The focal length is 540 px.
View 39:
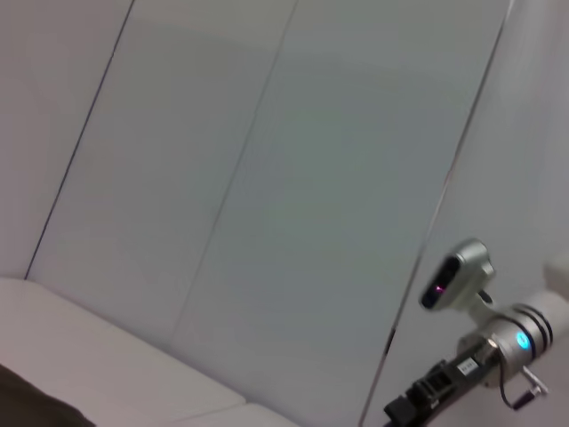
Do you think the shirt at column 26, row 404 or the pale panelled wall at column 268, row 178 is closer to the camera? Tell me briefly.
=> The shirt, I think.
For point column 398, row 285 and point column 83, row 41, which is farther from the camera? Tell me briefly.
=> Point column 83, row 41 is more distant.
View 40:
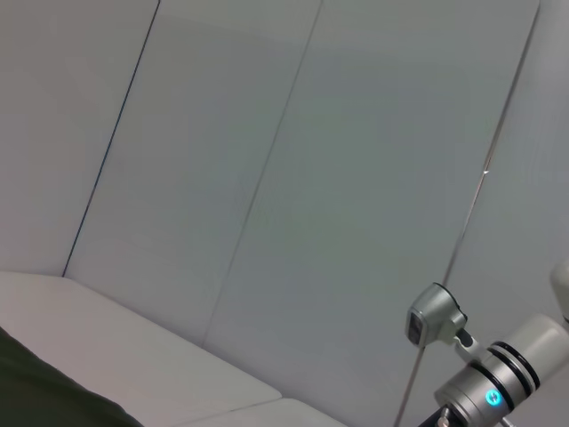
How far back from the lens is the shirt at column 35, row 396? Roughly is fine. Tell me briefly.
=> Its depth is about 56 centimeters.
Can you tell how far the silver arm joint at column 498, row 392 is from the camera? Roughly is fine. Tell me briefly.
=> It's 51 centimeters away.
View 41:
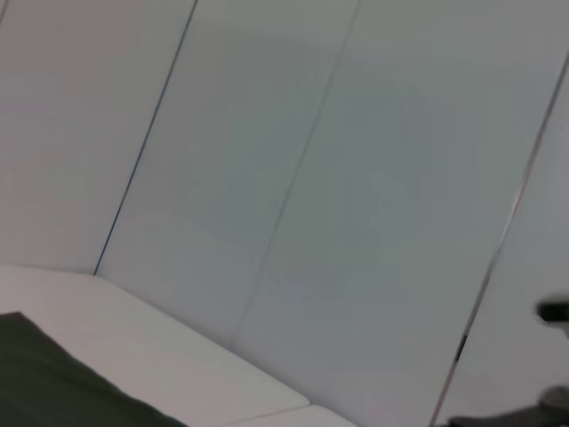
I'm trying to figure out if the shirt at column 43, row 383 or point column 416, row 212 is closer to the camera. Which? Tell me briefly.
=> The shirt at column 43, row 383, I think.
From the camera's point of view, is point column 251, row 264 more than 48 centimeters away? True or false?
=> True
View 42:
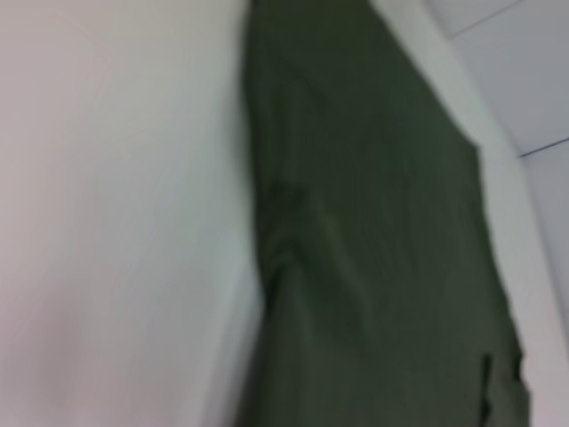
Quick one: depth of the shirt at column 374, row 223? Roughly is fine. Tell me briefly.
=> Its depth is about 46 centimeters.
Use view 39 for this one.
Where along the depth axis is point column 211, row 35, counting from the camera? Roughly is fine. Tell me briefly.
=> 102 centimeters from the camera.
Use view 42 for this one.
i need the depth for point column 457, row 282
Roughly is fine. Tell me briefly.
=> 57 centimeters or so.
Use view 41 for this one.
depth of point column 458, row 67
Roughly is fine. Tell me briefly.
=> The camera is 85 centimeters from point column 458, row 67.
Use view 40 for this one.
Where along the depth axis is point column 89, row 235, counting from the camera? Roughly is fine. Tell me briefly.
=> It's roughly 108 centimeters from the lens.
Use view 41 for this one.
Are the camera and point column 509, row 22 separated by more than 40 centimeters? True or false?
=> True
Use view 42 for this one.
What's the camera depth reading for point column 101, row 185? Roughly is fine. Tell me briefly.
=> It's roughly 24 centimeters from the lens.
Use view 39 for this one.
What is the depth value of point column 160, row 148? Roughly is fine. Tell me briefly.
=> About 102 centimeters.
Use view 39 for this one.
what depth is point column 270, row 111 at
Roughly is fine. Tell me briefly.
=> That's 95 centimeters.
